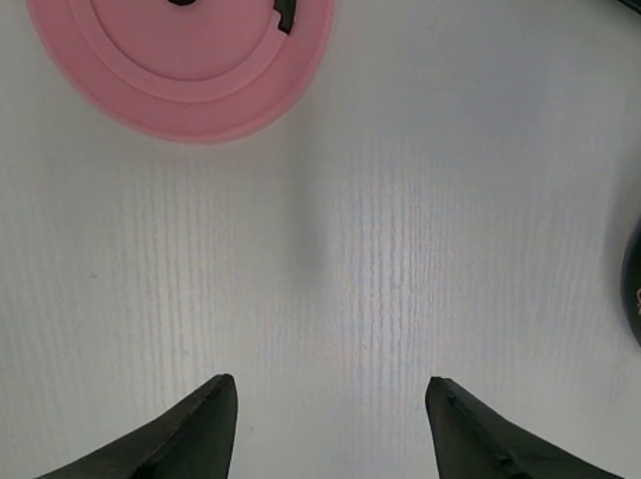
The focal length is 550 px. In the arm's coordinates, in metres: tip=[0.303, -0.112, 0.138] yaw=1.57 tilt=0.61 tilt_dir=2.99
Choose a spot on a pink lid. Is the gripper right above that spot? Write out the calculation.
Pink lid: pixel (190, 60)
Spot straight below the gripper: (312, 293)
Error right in the picture ≈ -0.051 m
Error up in the picture ≈ 0.103 m
Picture right, in the arm's axes = (cos(yaw), sin(yaw)) = (cos(1.57), sin(1.57)) = (0.001, 1.000)
Picture up, in the arm's axes = (-sin(yaw), cos(yaw)) = (-1.000, 0.001)
Move = error right * picture right + error up * picture up = -0.051 * (0.001, 1.000) + 0.103 * (-1.000, 0.001) = (-0.103, -0.051) m
Target = tip + move = (0.303, -0.112) + (-0.103, -0.051) = (0.200, -0.163) m
Distance to move = sqrt((-0.103)^2 + (-0.051)^2) = 0.115 m
Lined up (within 0.02 m)? 0.115 >= 0.02, so no
